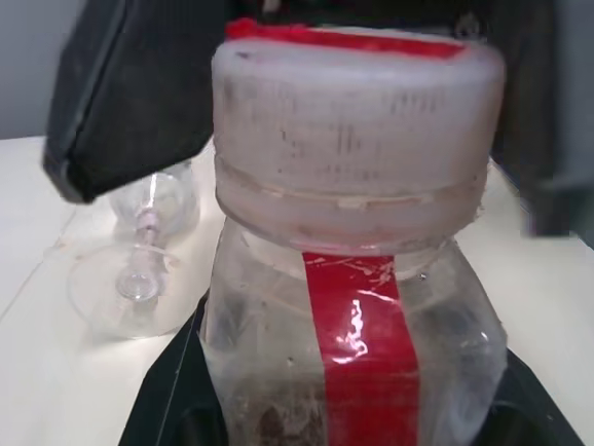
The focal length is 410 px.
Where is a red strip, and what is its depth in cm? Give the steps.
Location: (364, 338)
Edge pixels: (325, 376), (417, 365)
Apparent span = √((417 − 325)² + (376 − 365)²) = 93 px
Physical span ≈ 1.2 cm
Depth = focal length × physical span ÷ apparent span = 410 × 1.2 ÷ 93 = 5.3 cm
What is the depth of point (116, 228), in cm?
34.6
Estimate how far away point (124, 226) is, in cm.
34.6
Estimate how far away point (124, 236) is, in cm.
33.4
